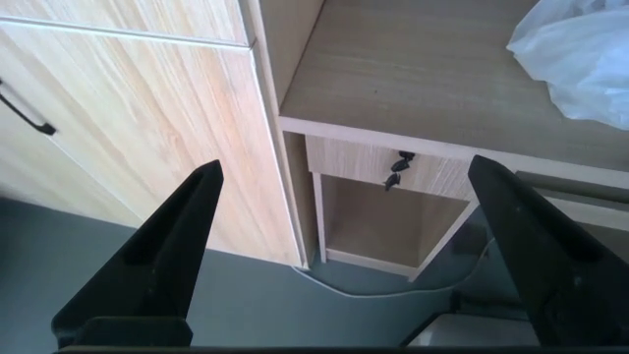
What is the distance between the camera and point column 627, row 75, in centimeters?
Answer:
33.6 cm
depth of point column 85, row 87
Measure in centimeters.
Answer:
42.8 cm
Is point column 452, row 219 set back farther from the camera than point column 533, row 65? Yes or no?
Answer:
yes
